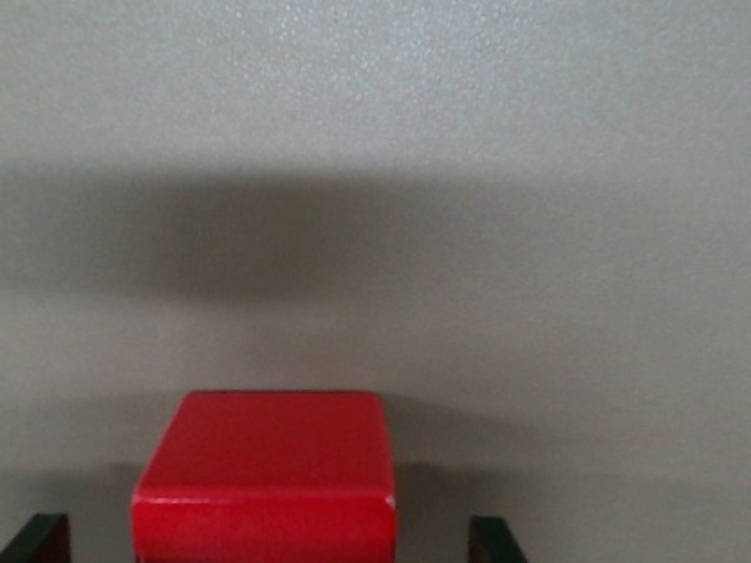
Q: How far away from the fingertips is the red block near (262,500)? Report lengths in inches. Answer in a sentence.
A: The gap between the jaw tips and the red block near (262,500) is about 1.6 in.
